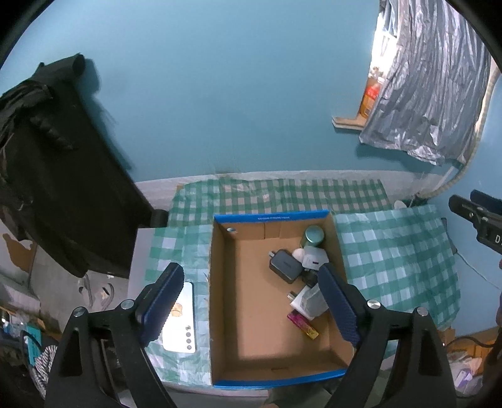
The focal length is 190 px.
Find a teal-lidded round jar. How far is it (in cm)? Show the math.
Location: (312, 236)
Edges: (312, 225), (312, 246)
Apparent span = 246 - 225 = 21 px
Actual span ≈ 4.4 cm
Distance from the camera = focal length · actual span / apparent span = 190 · 4.4 / 21 = 39.8 cm
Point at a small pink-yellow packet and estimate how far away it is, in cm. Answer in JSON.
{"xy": [303, 324], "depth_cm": 33.4}
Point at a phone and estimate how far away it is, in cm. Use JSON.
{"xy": [181, 319], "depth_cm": 35.3}
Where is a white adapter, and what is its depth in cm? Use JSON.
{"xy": [314, 257], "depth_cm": 34.1}
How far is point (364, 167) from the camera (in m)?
0.903
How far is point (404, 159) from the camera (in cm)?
82.0
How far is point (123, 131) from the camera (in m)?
0.671
